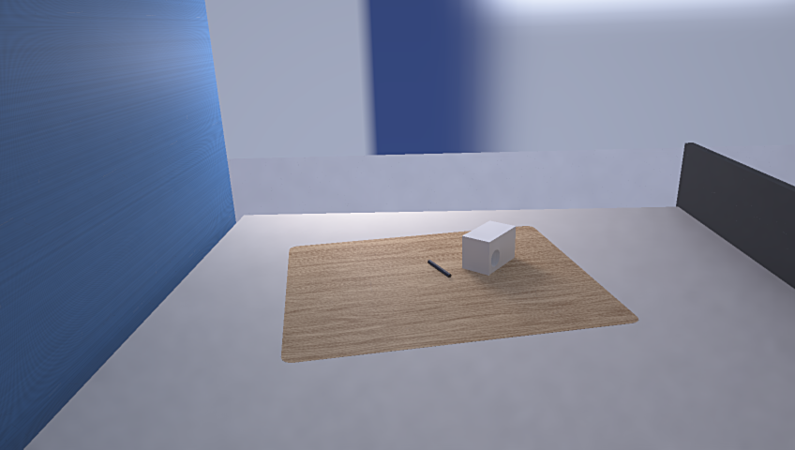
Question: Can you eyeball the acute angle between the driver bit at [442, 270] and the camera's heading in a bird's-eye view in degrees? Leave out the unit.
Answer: 26

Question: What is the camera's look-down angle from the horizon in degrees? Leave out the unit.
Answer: 20

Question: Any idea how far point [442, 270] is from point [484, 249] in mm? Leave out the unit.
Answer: 86

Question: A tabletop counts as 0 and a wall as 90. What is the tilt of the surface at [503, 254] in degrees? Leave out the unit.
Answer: 89

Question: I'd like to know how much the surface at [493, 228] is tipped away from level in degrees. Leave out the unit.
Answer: 0

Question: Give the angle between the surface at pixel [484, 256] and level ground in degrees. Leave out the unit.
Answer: 90

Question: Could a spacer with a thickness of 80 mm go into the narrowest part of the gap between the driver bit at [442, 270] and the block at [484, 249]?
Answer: Nope

